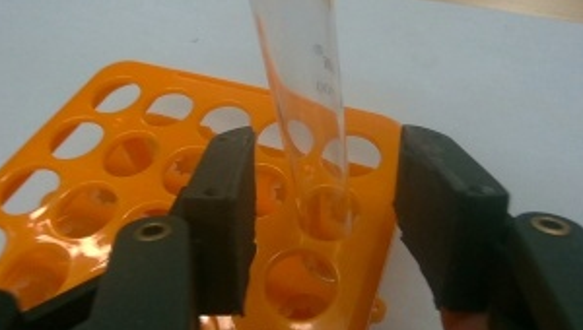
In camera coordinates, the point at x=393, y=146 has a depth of 13 cm.
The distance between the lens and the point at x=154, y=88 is 16 cm.
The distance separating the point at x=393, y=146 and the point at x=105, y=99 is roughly 11 cm.
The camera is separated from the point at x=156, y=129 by 14 cm.
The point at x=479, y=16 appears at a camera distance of 25 cm.
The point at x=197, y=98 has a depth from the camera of 15 cm.
